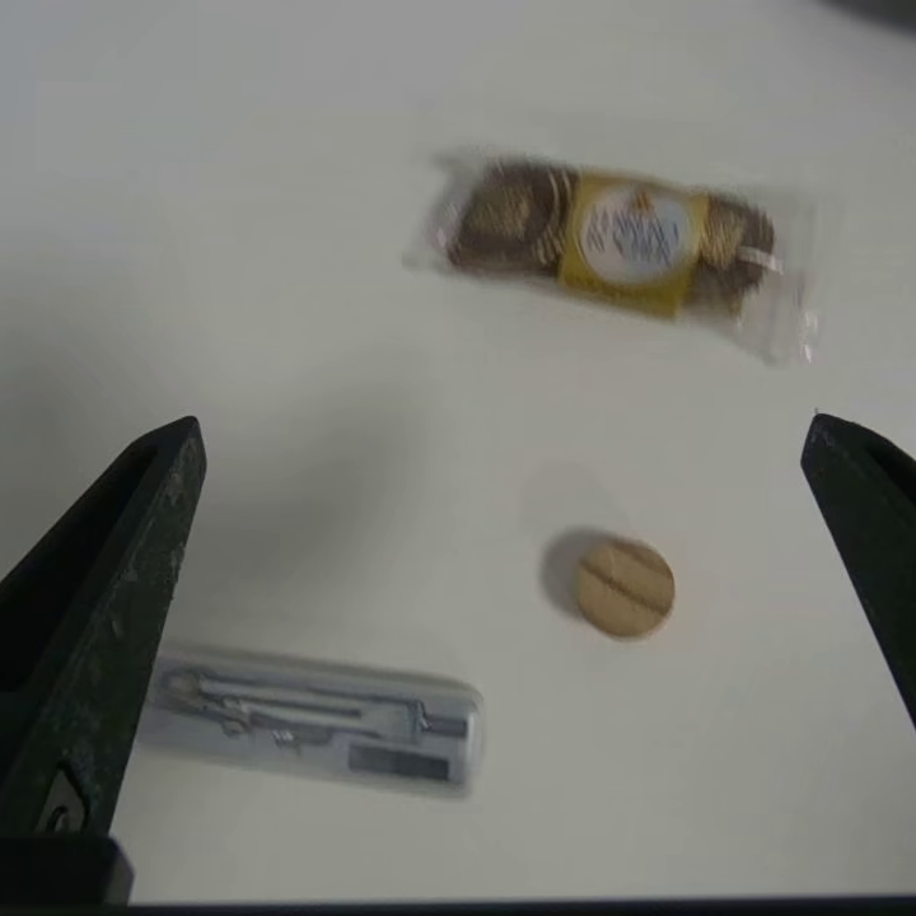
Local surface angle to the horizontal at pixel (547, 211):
17°
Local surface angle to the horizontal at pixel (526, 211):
18°
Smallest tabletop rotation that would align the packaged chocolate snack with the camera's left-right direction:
9°
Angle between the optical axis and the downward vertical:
8°
